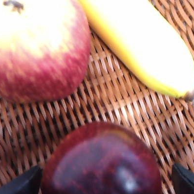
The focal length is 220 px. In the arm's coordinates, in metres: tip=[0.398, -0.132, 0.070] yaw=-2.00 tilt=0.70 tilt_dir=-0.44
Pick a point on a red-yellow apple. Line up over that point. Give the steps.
Red-yellow apple: at (23, 46)
Spot straight below the gripper: (109, 170)
Offset right in the picture ~ -0.040 m
Offset up in the picture ~ 0.054 m
Picture right, in the arm's axes = (cos(yaw), sin(yaw)) = (cos(-2.00), sin(-2.00)) = (-0.416, -0.909)
Picture up, in the arm's axes = (-sin(yaw), cos(yaw)) = (0.909, -0.416)
Move = offset right * picture right + offset up * picture up = -0.040 * (-0.416, -0.909) + 0.054 * (0.909, -0.416) = (0.066, 0.014) m
New position = tip + move = (0.398, -0.132) + (0.066, 0.014) = (0.464, -0.118) m
Distance to move = sqrt(0.066**2 + 0.014**2) = 0.067 m
Lined up already (within 0.02 m)? 0.067 >= 0.02, so no
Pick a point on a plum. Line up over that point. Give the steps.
Plum: at (101, 178)
Spot straight below the gripper: (109, 170)
Offset right in the picture ~ -0.004 m
Offset up in the picture ~ -0.006 m
Picture right, in the arm's axes = (cos(yaw), sin(yaw)) = (cos(-2.00), sin(-2.00)) = (-0.416, -0.909)
Picture up, in the arm's axes = (-sin(yaw), cos(yaw)) = (0.909, -0.416)
Move = offset right * picture right + offset up * picture up = -0.004 * (-0.416, -0.909) + (-0.006) * (0.909, -0.416) = (-0.004, 0.006) m
New position = tip + move = (0.398, -0.132) + (-0.004, 0.006) = (0.394, -0.126) m
Distance to move = sqrt((-0.004)**2 + 0.006**2) = 0.007 m
Lined up already (within 0.02 m)? 0.007 < 0.02, so yes
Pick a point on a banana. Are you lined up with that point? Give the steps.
Banana: at (142, 44)
Spot straight below the gripper: (109, 170)
Offset right in the picture ~ 0.021 m
Offset up in the picture ~ 0.076 m
Picture right, in the arm's axes = (cos(yaw), sin(yaw)) = (cos(-2.00), sin(-2.00)) = (-0.416, -0.909)
Picture up, in the arm's axes = (-sin(yaw), cos(yaw)) = (0.909, -0.416)
Move = offset right * picture right + offset up * picture up = 0.021 * (-0.416, -0.909) + 0.076 * (0.909, -0.416) = (0.060, -0.051) m
New position = tip + move = (0.398, -0.132) + (0.060, -0.051) = (0.458, -0.183) m
Distance to move = sqrt(0.060**2 + (-0.051)**2) = 0.079 m
Lined up (within 0.02 m)? 0.079 >= 0.02, so no
